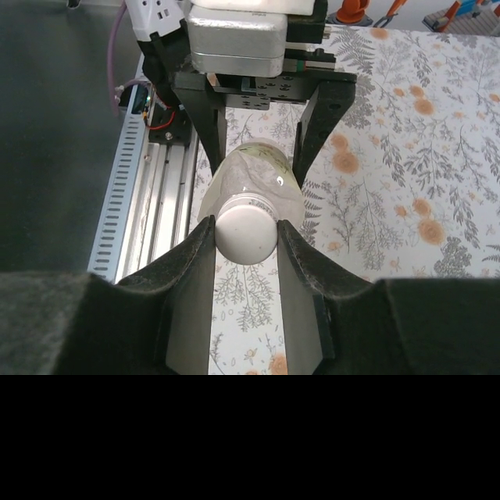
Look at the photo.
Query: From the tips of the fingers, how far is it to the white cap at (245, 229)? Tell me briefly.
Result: It's 0.5 inches.
